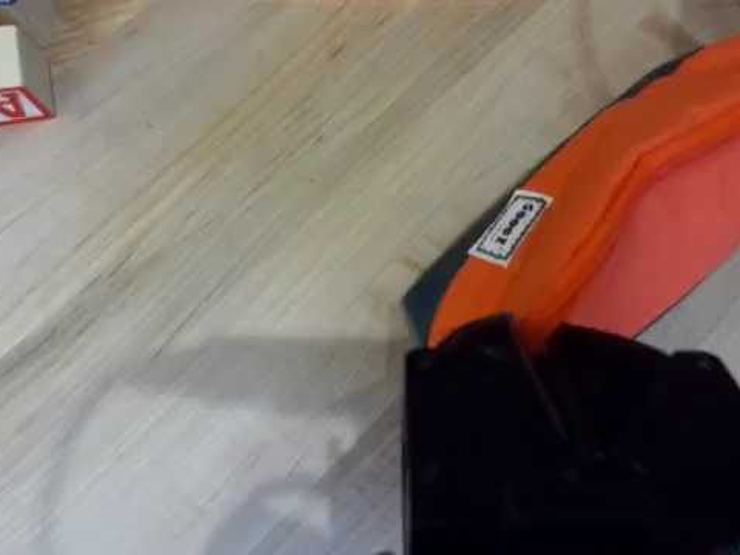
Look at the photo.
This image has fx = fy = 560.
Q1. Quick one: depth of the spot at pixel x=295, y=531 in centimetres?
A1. 24.4 centimetres

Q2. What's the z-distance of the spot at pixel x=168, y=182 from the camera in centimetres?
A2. 27.4 centimetres

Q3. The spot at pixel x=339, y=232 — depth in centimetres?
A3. 27.4 centimetres

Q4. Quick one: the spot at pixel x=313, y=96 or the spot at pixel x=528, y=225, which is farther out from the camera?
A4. the spot at pixel x=313, y=96

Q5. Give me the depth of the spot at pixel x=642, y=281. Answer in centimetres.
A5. 21.5 centimetres

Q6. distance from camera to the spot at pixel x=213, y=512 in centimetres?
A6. 24.4 centimetres

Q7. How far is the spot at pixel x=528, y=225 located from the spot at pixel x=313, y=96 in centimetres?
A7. 13.3 centimetres

